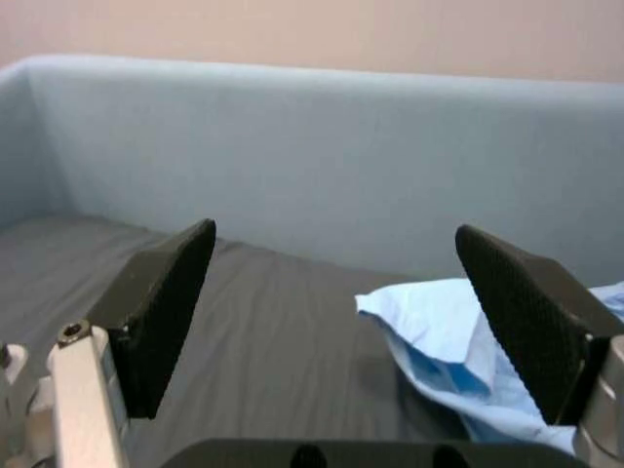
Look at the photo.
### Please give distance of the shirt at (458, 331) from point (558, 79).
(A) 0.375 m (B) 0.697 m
B

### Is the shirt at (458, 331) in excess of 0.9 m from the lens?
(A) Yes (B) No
B

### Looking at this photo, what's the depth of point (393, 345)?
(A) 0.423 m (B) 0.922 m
A

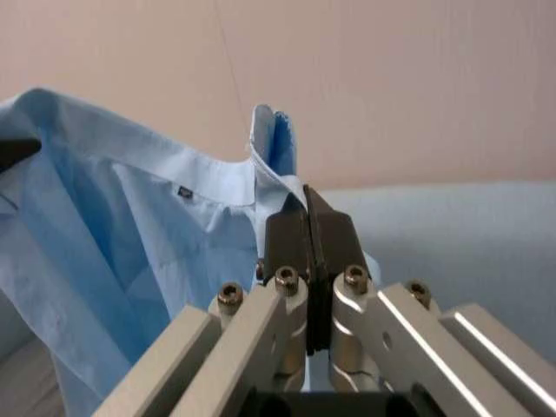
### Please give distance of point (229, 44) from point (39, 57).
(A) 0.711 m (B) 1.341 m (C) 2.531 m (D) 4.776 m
A

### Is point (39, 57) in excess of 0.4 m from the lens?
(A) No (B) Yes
B

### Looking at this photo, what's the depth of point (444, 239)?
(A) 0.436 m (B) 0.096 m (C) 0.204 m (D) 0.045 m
A

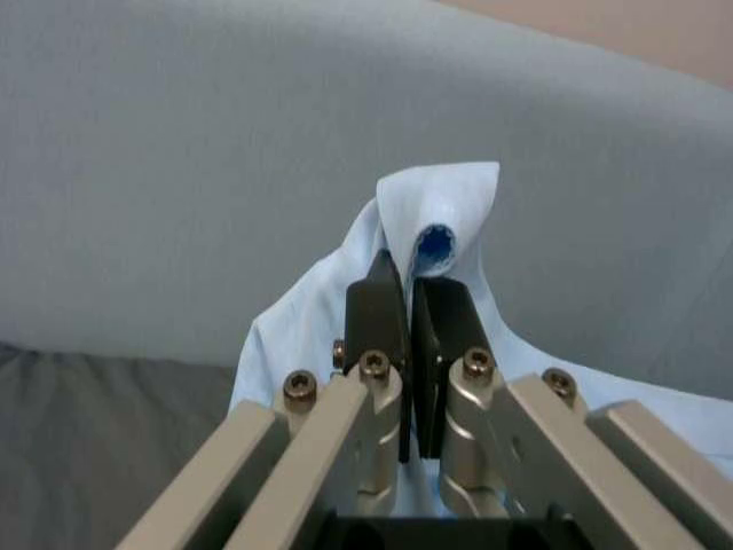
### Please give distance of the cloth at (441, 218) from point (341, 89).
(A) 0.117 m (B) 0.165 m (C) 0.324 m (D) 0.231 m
C

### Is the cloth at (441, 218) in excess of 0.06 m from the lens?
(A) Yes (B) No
A

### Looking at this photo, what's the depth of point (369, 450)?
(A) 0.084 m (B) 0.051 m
A

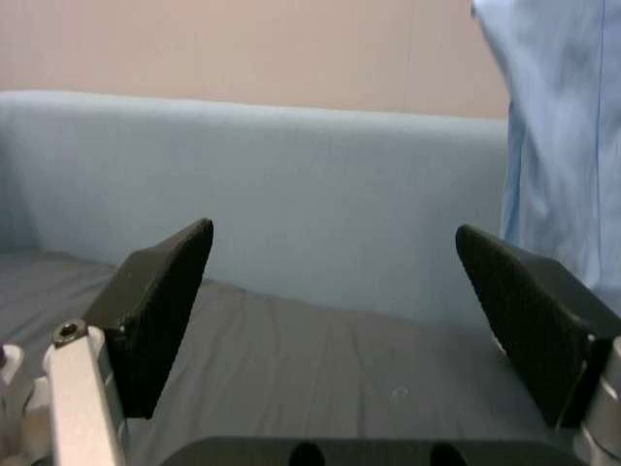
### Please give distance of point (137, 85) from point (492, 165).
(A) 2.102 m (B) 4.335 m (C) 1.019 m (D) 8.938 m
C

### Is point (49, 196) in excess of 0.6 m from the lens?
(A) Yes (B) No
A

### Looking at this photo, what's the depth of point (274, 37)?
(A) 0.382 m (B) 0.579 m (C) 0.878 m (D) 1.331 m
C

